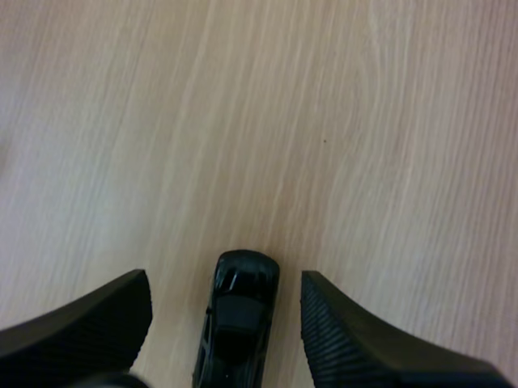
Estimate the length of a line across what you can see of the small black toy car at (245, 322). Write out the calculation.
True span ≈ 2.7 cm
Opposite edges: (205, 316), (270, 327)
Span in the image = √((270 - 205)² + (327 - 316)²) = 66 px
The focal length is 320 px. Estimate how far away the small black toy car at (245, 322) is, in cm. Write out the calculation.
Distance from the camera = focal length · true span / span in the image = 320 · 2.7 / 66 = 13.1 cm
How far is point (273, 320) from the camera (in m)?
0.143
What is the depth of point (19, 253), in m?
0.148
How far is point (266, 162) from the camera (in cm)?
14.8
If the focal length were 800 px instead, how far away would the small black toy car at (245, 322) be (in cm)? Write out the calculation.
Distance from the camera = focal length · true span / span in the image = 800 · 2.7 / 66 = 32.7 cm
